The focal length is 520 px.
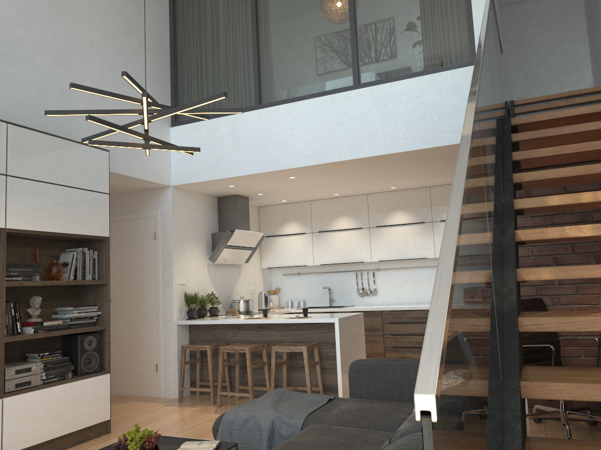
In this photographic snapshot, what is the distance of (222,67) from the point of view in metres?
5.94

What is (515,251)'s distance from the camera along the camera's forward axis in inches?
88.7

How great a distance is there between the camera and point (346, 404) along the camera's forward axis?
11.0ft

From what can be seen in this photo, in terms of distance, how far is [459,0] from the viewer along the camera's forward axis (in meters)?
4.88

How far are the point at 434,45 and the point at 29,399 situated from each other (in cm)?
455

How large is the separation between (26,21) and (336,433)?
4.17 meters

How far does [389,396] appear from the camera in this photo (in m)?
3.50

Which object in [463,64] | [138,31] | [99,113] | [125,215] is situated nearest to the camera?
[99,113]

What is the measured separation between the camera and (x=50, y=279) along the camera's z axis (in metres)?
4.21

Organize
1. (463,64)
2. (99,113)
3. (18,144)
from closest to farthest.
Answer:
(99,113) < (18,144) < (463,64)

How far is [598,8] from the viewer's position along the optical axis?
6810mm

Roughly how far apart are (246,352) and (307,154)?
6.83 ft

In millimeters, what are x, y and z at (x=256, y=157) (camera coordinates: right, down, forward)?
(-470, -723, 5598)

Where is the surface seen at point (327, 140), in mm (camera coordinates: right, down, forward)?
(276, -858, 5267)

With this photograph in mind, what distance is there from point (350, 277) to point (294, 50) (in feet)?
11.1

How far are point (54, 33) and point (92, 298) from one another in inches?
95.5

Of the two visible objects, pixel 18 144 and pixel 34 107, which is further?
pixel 34 107

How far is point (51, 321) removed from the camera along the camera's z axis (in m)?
4.08

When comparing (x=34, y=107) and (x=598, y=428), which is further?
(x=34, y=107)

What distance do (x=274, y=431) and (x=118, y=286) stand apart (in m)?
3.79

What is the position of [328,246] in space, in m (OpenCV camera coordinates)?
(0.40, 0.30, 7.41)

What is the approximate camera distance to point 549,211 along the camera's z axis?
2.75m

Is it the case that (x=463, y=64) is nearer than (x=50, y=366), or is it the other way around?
(x=50, y=366)
